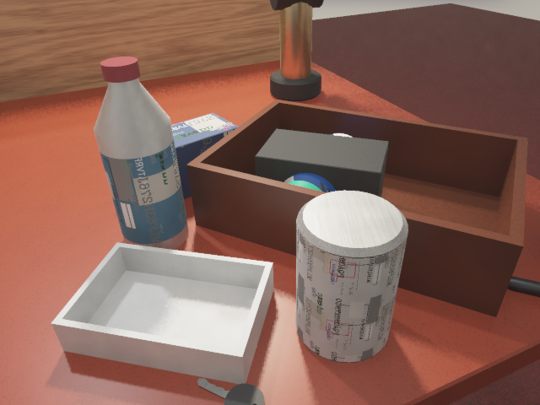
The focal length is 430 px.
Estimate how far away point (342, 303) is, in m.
0.284
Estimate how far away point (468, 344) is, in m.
0.332
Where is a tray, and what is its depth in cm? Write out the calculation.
Pixel: (170, 310)
Endpoints: (78, 289), (262, 324)
Size in the image = √((262 - 78)² + (324 - 289)²) = 187 px
Physical size ≈ 15.1 cm
Depth = focal length × physical size / size in the image = 430 × 15.1 / 187 = 34.7 cm
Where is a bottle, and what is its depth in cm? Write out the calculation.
Pixel: (140, 159)
Endpoints: (102, 160), (174, 148)
Size in the image = √((174 - 102)² + (160 - 148)²) = 73 px
Physical size ≈ 6.4 cm
Depth = focal length × physical size / size in the image = 430 × 6.4 / 73 = 37.7 cm
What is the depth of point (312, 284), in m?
0.289
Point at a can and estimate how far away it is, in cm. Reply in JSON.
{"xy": [348, 273], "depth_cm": 26.8}
